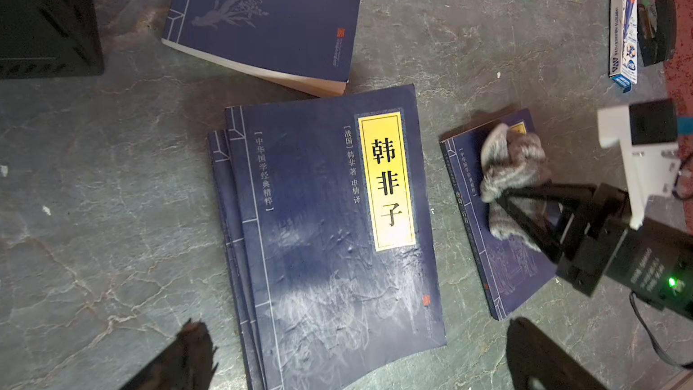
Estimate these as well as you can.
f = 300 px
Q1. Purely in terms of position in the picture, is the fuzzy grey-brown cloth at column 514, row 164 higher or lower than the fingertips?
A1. Higher.

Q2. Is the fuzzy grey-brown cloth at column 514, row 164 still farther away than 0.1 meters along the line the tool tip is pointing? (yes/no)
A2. Yes.

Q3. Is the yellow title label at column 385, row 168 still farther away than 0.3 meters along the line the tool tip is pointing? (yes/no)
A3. No.

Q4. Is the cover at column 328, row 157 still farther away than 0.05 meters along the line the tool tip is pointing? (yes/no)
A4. Yes.

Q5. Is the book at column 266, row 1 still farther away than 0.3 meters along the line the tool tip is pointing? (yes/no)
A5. No.

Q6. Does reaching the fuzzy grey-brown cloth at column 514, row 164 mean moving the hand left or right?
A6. right

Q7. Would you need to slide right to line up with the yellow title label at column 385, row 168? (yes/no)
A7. Yes.

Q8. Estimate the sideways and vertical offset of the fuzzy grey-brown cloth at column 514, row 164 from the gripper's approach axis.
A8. 0.154 meters to the right; 0.049 meters down.

